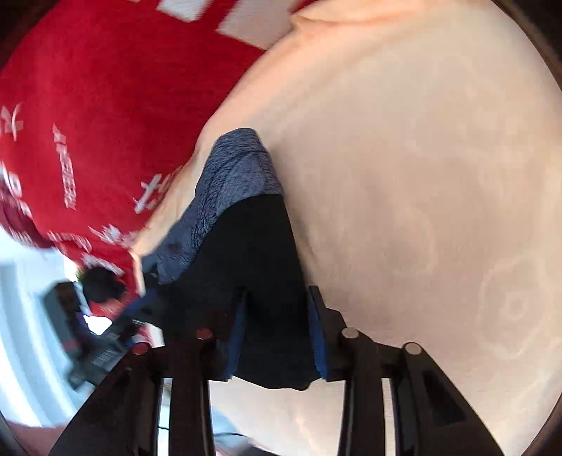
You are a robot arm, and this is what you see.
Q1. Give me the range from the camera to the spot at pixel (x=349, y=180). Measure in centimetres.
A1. 12.2 cm or so.

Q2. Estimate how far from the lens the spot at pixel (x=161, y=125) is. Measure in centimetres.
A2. It's roughly 20.2 cm from the lens.

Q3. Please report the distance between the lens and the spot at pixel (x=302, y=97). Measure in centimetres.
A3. Maybe 14.0 cm.

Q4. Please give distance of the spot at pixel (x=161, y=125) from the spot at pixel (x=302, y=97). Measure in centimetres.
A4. Estimated: 16.8 cm.

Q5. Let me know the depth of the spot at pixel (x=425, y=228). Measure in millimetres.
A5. It's about 90 mm away.

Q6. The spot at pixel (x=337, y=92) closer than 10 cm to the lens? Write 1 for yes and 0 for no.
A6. 0

